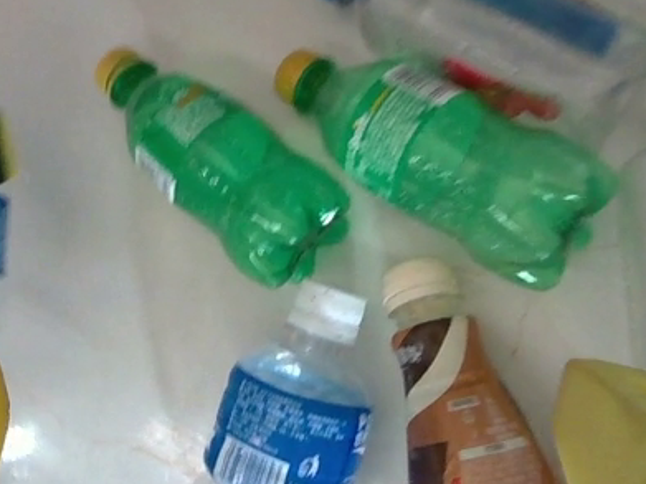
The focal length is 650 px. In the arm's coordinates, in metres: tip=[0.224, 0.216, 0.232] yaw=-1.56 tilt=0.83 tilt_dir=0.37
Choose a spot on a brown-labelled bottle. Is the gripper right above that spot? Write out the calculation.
Brown-labelled bottle: pixel (466, 446)
Spot straight below the gripper: (443, 367)
Offset right in the image: about 0.008 m
Offset up in the image: about -0.027 m
Image right, in the arm's axes = (cos(yaw), sin(yaw)) = (cos(-1.56), sin(-1.56)) = (0.011, -1.000)
Image up, in the arm's axes = (-sin(yaw), cos(yaw)) = (1.000, 0.011)
Move = offset right * image right + offset up * image up = 0.008 * (0.011, -1.000) + (-0.027) * (1.000, 0.011) = (-0.027, -0.008) m
Goal = tip + move = (0.224, 0.216) + (-0.027, -0.008) = (0.197, 0.208) m
Distance to move = sqrt((-0.027)^2 + (-0.008)^2) = 0.028 m
Lined up (within 0.02 m)? 0.028 >= 0.02, so no
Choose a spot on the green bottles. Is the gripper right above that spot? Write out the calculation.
Green bottles: pixel (233, 184)
Spot straight below the gripper: (443, 367)
Offset right in the image: about -0.084 m
Offset up in the image: about 0.078 m
Image right, in the arm's axes = (cos(yaw), sin(yaw)) = (cos(-1.56), sin(-1.56)) = (0.011, -1.000)
Image up, in the arm's axes = (-sin(yaw), cos(yaw)) = (1.000, 0.011)
Move = offset right * image right + offset up * image up = -0.084 * (0.011, -1.000) + 0.078 * (1.000, 0.011) = (0.077, 0.085) m
Goal = tip + move = (0.224, 0.216) + (0.077, 0.085) = (0.301, 0.301) m
Distance to move = sqrt(0.077^2 + 0.085^2) = 0.115 m
Lined up (within 0.02 m)? 0.115 >= 0.02, so no
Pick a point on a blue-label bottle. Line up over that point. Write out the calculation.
Blue-label bottle: pixel (286, 436)
Spot straight below the gripper: (443, 367)
Offset right in the image: about -0.058 m
Offset up in the image: about -0.025 m
Image right, in the arm's axes = (cos(yaw), sin(yaw)) = (cos(-1.56), sin(-1.56)) = (0.011, -1.000)
Image up, in the arm's axes = (-sin(yaw), cos(yaw)) = (1.000, 0.011)
Move = offset right * image right + offset up * image up = -0.058 * (0.011, -1.000) + (-0.025) * (1.000, 0.011) = (-0.026, 0.058) m
Goal = tip + move = (0.224, 0.216) + (-0.026, 0.058) = (0.198, 0.274) m
Distance to move = sqrt((-0.026)^2 + 0.058^2) = 0.064 m
Lined up already (within 0.02 m)? 0.064 >= 0.02, so no
